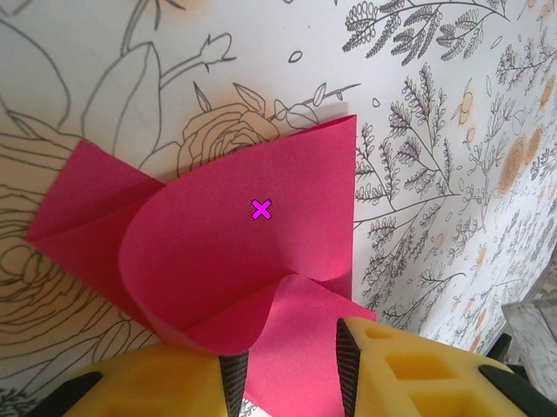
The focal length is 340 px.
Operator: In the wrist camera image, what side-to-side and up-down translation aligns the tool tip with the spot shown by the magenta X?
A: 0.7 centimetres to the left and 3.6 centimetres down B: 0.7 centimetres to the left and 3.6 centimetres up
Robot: B
